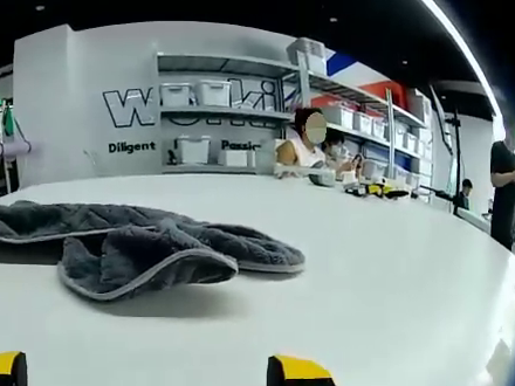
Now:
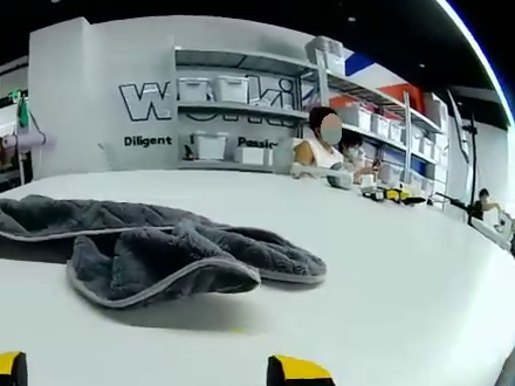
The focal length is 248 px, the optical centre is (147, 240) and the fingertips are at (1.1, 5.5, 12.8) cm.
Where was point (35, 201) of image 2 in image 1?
[25, 206]
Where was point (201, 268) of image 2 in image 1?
[182, 258]
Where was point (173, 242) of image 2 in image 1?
[156, 238]
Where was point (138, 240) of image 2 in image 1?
[123, 238]
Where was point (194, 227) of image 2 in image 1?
[175, 224]
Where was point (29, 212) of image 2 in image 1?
[20, 216]
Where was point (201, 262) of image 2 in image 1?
[181, 253]
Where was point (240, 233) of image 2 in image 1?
[219, 229]
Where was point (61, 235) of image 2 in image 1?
[50, 237]
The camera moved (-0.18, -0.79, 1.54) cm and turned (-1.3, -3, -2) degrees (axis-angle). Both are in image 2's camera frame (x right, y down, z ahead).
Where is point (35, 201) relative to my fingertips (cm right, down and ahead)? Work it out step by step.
In image 1: (25, 206)
Lens distortion: too large to triangulate
Estimated depth ≈ 29.4 cm
Right of the camera ≈ -14.4 cm
Down from the camera ≈ -5.0 cm
From the fingertips = (right, down, depth) - fingertips = (-14.4, -5.0, 29.4) - (1.1, 5.5, 12.8) = (-15.5, -10.5, 16.6) cm
Would closing now pinch that exact spot? no
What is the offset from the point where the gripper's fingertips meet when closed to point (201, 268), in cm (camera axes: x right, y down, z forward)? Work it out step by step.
In image 1: (182, 258)
Lens distortion: small
With the camera's turn undone = (182, 258) rotated by (1.3, 3, 2) degrees = (195, 254)
Disparity in y = 254 - 268 = -14 px
Pixels from centre = 254 - 240 = 14 px
Depth = (focal length · move down - pixels from centre · move ahead) / disparity = (248 · (-0.79) - 14 · 1.54) / (-14) = (-195.92 - 21.56) / (-14) = -217.48 / (-14) = 15.5 cm
Right of the camera = (x - centre x) · depth / focal length = (201 - 147) · 15.5 / 248 = 3.4 cm
Down from the camera = (y - centre y) · depth / focal length = (268 - 240) · 15.5 / 248 = 1.8 cm
From the fingertips = (right, down, depth) - fingertips = (3.4, 1.8, 15.5) - (1.1, 5.5, 12.8) = (2.3, -3.7, 2.7) cm
Would closing now pinch that exact spot? no
